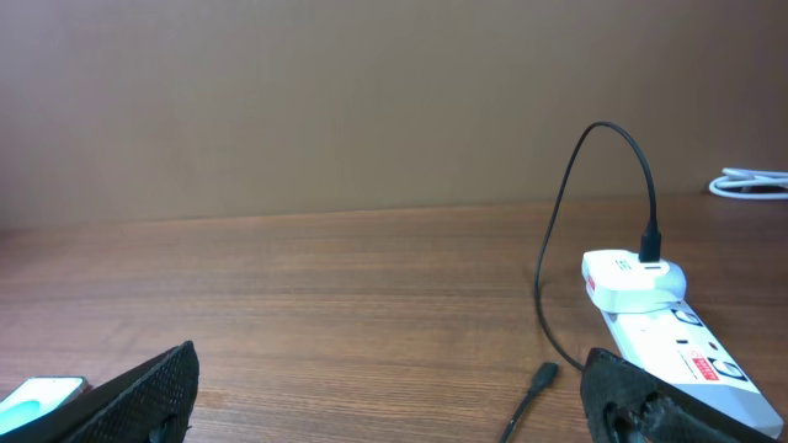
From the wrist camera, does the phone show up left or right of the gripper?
Left
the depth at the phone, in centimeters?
~35.9cm
